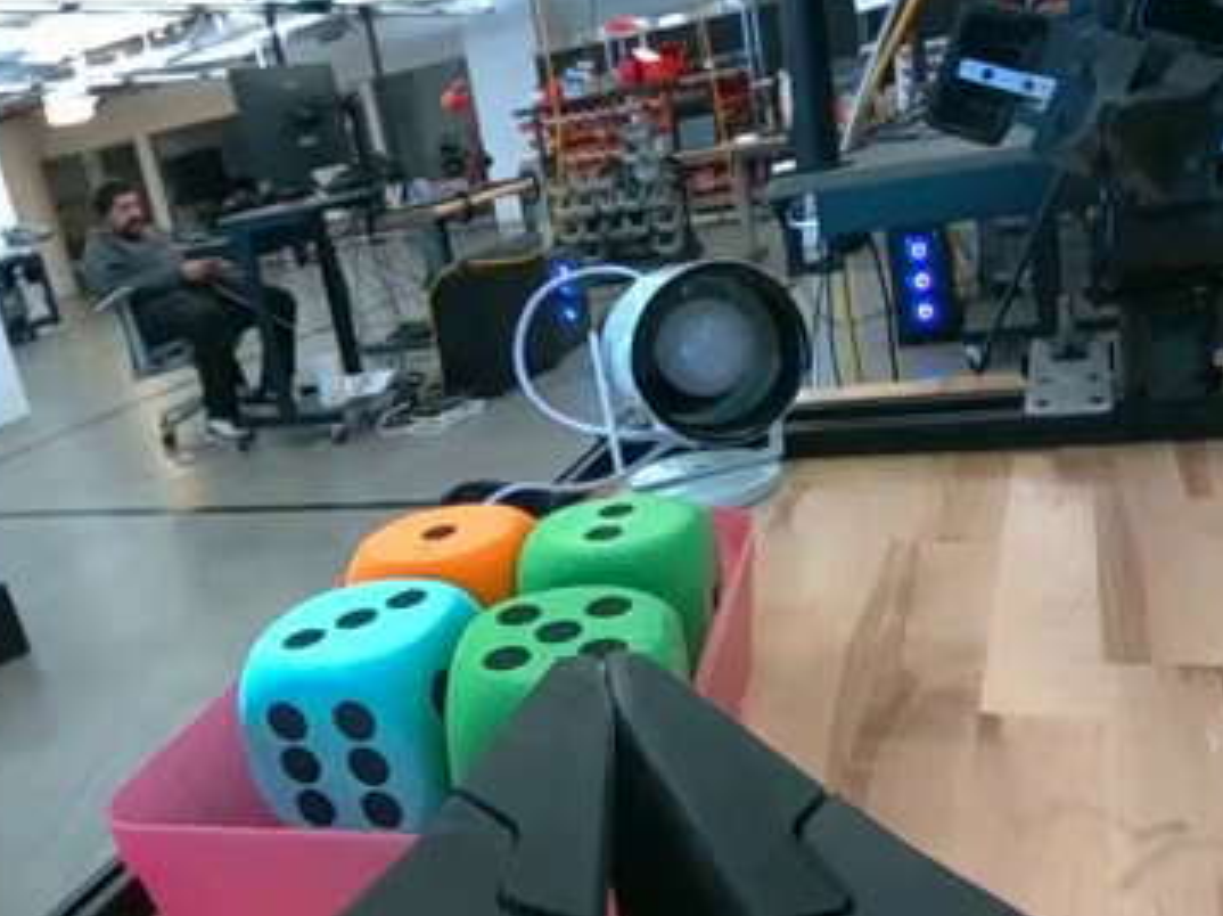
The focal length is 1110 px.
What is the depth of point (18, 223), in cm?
591.1
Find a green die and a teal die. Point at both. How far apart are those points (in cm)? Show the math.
Green die: at (568, 623), depth ≈ 38.9 cm
Teal die: at (346, 664), depth ≈ 39.9 cm
Gap across the image ≈ 8.1 cm
Depth gap = 39.9 - 38.9 = 1.0 cm
Total distance = √(gap across the image² + depth gap²) = √(8.1² + 1.0²) = 8.2 cm
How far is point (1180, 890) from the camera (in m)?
0.32
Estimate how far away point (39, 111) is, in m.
5.85
